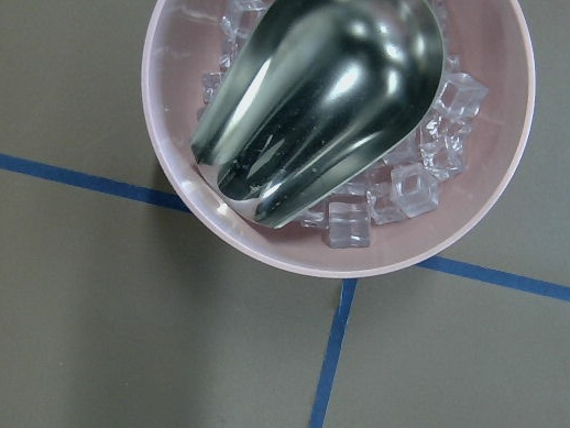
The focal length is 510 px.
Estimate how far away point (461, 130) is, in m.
0.309
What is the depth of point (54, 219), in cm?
34.8
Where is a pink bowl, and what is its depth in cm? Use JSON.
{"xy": [488, 29], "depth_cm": 28.9}
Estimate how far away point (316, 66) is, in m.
0.268
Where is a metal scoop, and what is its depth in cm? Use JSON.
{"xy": [336, 75], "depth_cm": 26.9}
